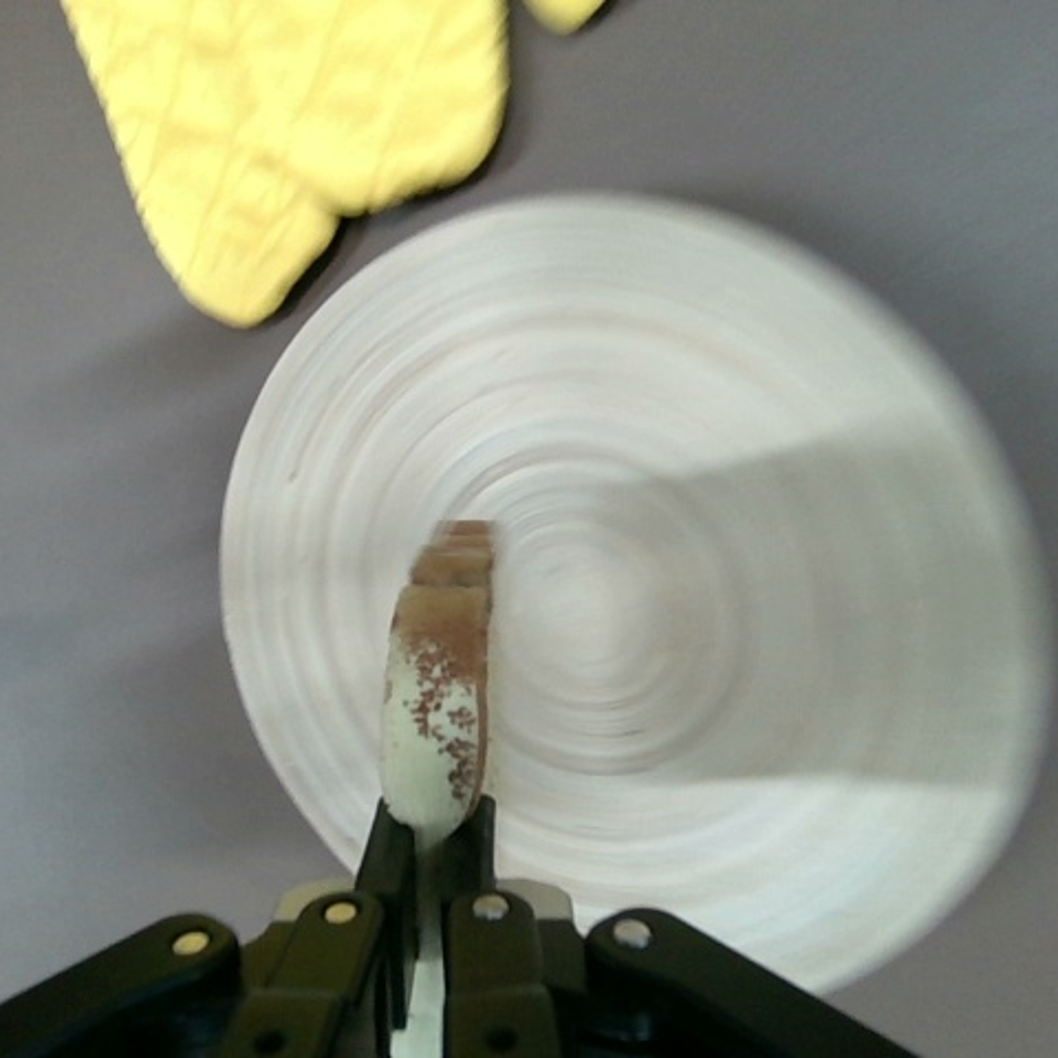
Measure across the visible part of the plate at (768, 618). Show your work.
Physical size ≈ 30.7 cm
Opposite edges: (237, 458), (1046, 677)
Size in pixels = √((1046 - 237)² + (677 - 458)²) = 838 px
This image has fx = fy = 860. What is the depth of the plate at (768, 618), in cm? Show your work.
Depth = focal length · physical size / size in pixels = 860 · 30.7 / 838 = 31.5 cm
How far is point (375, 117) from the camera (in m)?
0.306
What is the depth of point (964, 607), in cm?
26.2
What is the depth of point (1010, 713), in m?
0.254
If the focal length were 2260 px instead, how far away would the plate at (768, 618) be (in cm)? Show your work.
Depth = focal length · physical size / size in pixels = 2260 · 30.7 / 838 = 82.8 cm
